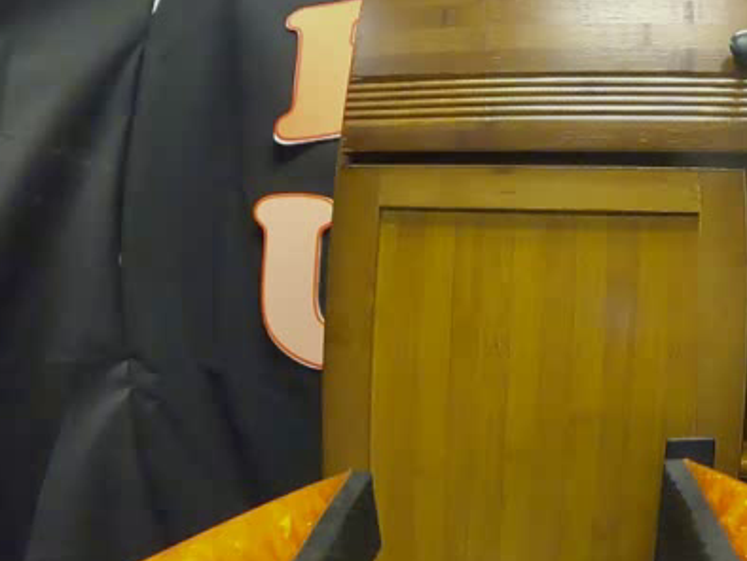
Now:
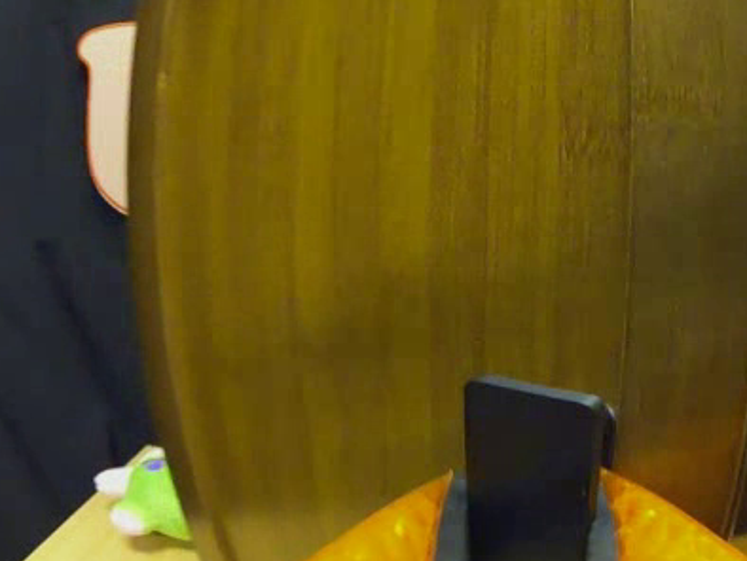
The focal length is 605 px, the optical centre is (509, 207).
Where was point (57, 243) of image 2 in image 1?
[226, 374]
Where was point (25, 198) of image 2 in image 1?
[199, 332]
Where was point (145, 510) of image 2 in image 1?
out of view
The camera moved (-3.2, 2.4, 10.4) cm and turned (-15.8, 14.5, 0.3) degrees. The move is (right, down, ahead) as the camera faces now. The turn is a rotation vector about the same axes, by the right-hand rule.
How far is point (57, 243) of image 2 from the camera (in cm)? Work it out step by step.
Match in image 1: (226, 374)
Lens distortion: too large to triangulate
Estimated depth ≈ 72.7 cm
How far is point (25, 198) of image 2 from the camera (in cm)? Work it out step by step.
Match in image 1: (199, 332)
Lens distortion: too large to triangulate
Estimated depth ≈ 69.3 cm
